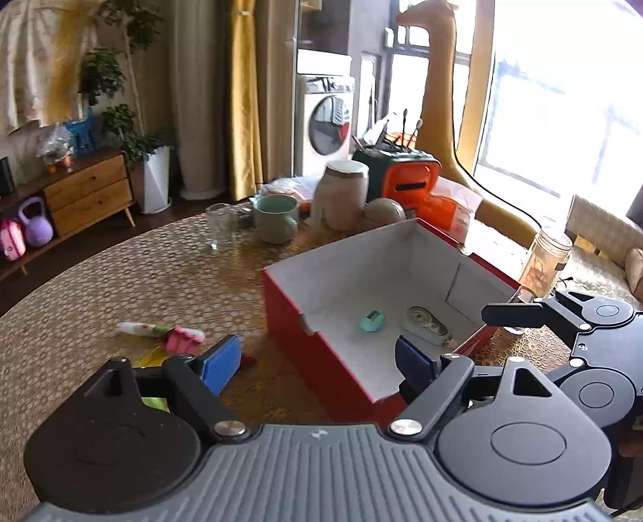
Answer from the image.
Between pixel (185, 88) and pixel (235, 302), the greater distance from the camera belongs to pixel (185, 88).
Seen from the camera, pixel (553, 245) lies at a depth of thirty-one centimetres.
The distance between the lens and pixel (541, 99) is one hundred sixty-five centimetres.
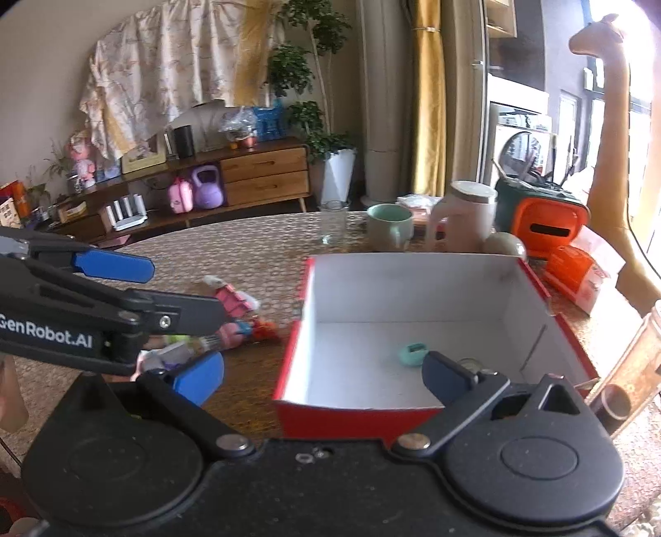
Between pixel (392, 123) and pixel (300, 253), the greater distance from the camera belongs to pixel (392, 123).
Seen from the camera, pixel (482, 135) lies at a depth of one hundred forty-two centimetres.
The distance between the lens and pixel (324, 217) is fifty-eight centimetres.
